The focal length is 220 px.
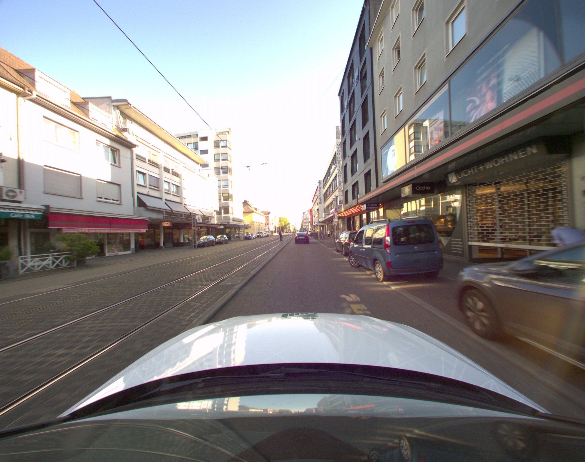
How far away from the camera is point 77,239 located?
12.5 m

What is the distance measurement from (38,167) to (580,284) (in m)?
22.8

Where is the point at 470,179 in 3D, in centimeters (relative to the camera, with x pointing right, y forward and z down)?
(621, 783, -177)

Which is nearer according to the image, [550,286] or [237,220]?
[550,286]

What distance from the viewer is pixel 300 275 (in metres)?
7.47

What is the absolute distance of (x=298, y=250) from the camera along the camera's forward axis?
1735 cm

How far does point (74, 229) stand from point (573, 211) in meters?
23.3

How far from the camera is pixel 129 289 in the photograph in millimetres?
6024

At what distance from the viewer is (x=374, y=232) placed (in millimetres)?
6779

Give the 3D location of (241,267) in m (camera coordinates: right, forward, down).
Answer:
(-2.39, 9.41, 1.59)

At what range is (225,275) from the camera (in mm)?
7772

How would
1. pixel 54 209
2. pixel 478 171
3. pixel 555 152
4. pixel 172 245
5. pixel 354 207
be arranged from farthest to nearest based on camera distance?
pixel 172 245 → pixel 354 207 → pixel 54 209 → pixel 478 171 → pixel 555 152

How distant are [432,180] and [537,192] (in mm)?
4111

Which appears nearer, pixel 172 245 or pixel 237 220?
pixel 172 245

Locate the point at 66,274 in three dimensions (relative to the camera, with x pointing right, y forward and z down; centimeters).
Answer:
(-1098, 1043, 211)

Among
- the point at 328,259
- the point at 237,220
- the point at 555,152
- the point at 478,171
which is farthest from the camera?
the point at 237,220

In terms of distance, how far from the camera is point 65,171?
15.6 meters

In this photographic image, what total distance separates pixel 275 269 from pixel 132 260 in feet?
42.4

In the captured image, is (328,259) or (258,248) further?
(258,248)

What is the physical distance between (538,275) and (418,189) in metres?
8.35

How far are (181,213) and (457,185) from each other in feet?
104

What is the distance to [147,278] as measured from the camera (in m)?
7.70

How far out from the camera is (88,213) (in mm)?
15419
